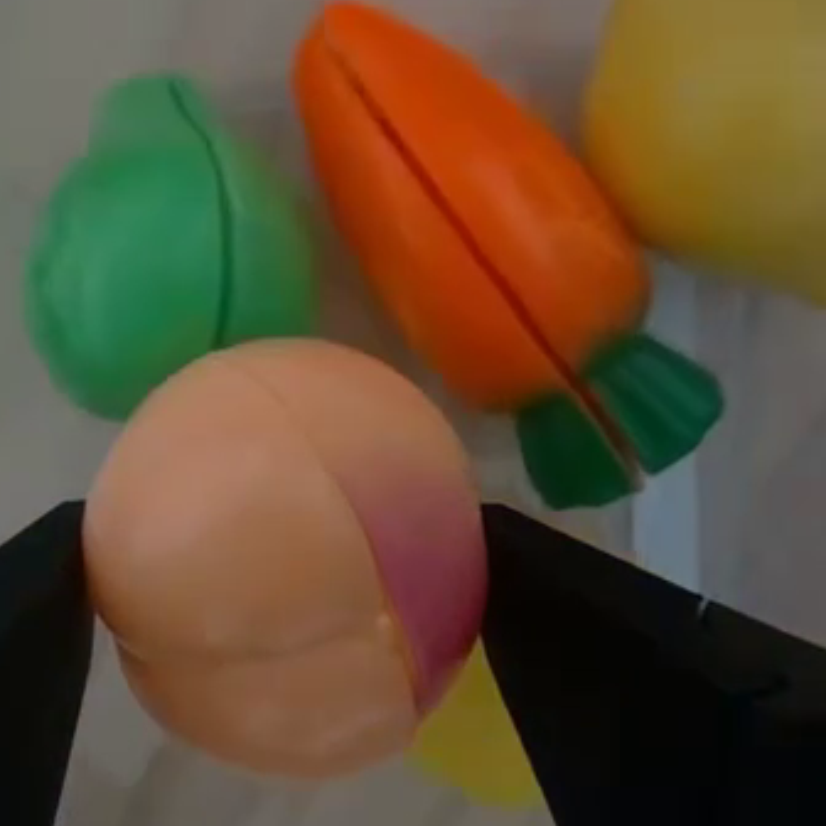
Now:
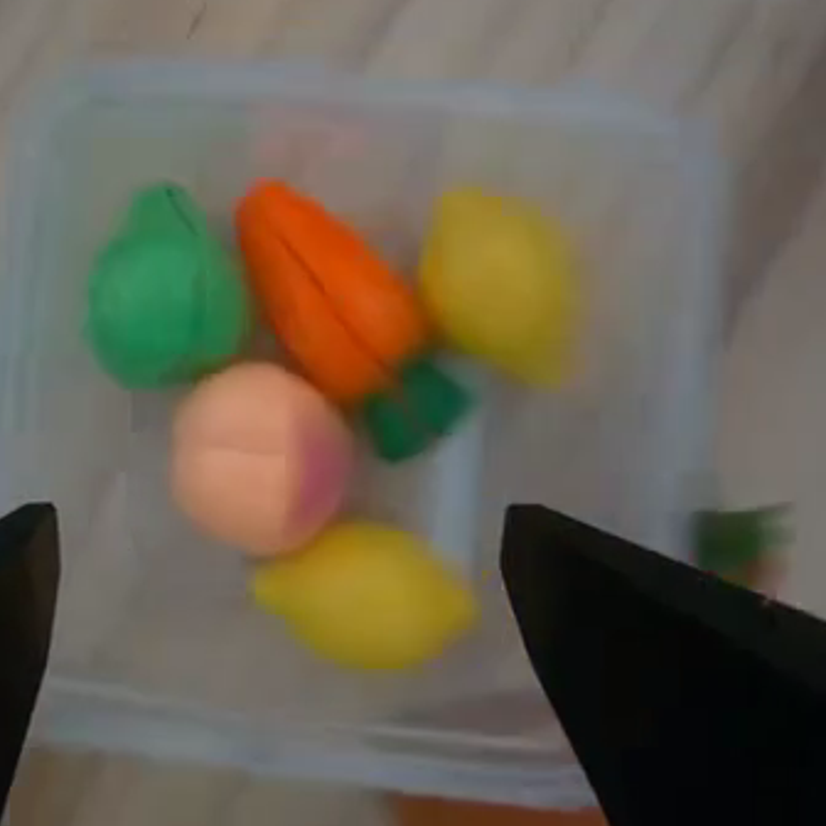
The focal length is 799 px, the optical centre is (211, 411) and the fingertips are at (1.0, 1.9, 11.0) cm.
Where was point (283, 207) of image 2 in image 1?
[371, 43]
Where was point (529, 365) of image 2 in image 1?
[808, 269]
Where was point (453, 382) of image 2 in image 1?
[690, 363]
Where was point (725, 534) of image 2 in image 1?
out of view
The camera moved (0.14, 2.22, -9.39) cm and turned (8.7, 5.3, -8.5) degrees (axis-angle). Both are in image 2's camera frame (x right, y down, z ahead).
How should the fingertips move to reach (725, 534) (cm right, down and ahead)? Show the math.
Match in image 1: out of view, so can't triangulate
Depth ≈ 24.1 cm
Right of the camera ≈ 15.7 cm
Down from the camera ≈ 3.8 cm
Offset = (right, down, depth) - fingertips = (15.7, 3.8, 24.1) - (1.0, 1.9, 11.0) = (14.7, 1.9, 13.1) cm
Between the fingers? no
